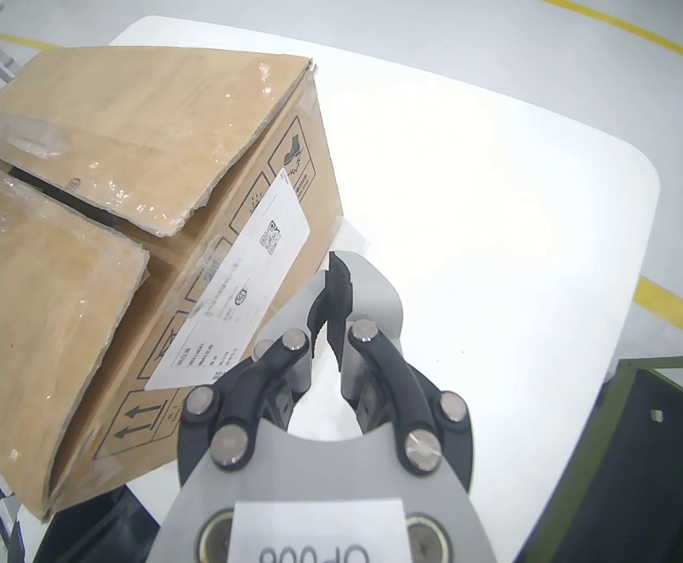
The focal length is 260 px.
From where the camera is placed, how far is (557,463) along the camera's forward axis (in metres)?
0.185

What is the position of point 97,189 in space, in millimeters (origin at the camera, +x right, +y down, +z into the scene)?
(-113, -42, 120)

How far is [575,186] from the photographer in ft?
0.805

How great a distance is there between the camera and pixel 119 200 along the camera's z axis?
0.114 m

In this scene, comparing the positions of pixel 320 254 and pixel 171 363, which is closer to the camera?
pixel 171 363

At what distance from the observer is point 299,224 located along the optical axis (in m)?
0.188

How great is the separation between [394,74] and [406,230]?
9.23 inches

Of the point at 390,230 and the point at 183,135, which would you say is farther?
the point at 390,230

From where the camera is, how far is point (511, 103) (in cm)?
28.7

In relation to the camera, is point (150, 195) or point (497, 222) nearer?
point (150, 195)

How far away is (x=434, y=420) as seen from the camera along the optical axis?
6.7 cm

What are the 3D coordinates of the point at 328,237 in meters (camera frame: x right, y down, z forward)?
(-0.001, -0.036, 0.254)

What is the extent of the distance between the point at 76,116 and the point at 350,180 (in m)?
0.235

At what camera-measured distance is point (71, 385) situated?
0.091m

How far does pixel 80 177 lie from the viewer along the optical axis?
127 millimetres

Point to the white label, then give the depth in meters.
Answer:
(236, 282), 0.143 meters

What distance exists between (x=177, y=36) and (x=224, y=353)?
25.31 inches

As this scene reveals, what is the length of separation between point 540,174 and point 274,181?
288 mm
